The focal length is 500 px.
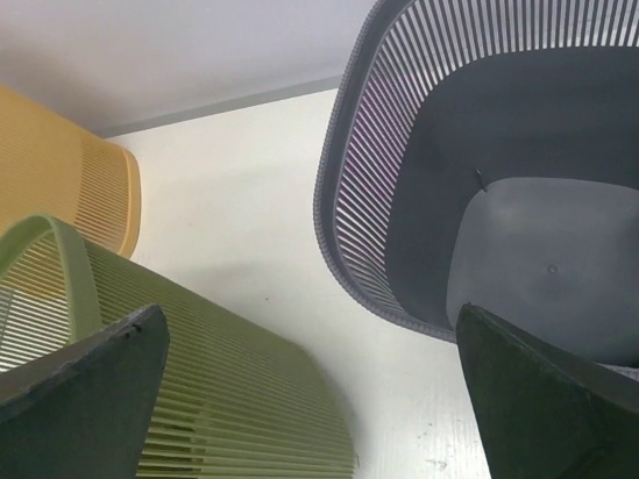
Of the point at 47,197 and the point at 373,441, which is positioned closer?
the point at 373,441

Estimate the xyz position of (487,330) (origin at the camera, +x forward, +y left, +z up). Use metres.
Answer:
(0.124, -0.042, -0.023)

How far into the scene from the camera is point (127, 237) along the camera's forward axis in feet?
2.434

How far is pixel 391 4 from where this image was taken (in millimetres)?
322

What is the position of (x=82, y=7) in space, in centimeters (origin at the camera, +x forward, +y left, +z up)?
(61.8, 29.5, 28.8)

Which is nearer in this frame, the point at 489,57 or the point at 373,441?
the point at 489,57

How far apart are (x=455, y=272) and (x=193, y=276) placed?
35.0 centimetres

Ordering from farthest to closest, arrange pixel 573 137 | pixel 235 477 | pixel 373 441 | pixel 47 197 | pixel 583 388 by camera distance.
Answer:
1. pixel 47 197
2. pixel 373 441
3. pixel 573 137
4. pixel 235 477
5. pixel 583 388

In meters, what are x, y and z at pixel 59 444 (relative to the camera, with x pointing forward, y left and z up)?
(0.085, 0.046, -0.036)

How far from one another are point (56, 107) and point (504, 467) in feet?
2.908

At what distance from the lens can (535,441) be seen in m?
0.096

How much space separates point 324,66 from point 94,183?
364 mm

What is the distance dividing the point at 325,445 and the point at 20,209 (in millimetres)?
464

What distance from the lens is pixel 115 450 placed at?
4.26 inches

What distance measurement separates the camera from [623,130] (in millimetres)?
424

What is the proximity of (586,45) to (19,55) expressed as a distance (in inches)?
28.13

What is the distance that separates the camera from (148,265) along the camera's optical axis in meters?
0.720

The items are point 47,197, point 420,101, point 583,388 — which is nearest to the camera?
point 583,388

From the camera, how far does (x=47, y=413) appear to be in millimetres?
81

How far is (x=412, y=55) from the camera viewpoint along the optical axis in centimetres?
34.8

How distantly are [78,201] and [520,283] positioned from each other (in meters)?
0.571

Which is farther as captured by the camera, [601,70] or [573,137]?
[573,137]

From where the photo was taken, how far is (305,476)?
16.35 inches
